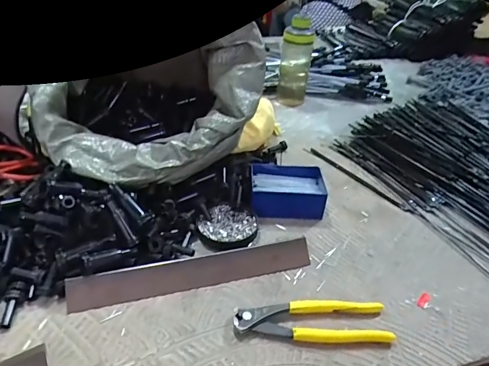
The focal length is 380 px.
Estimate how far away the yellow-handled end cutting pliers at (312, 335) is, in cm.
39.7
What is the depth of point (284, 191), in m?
0.551
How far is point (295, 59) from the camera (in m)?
0.843
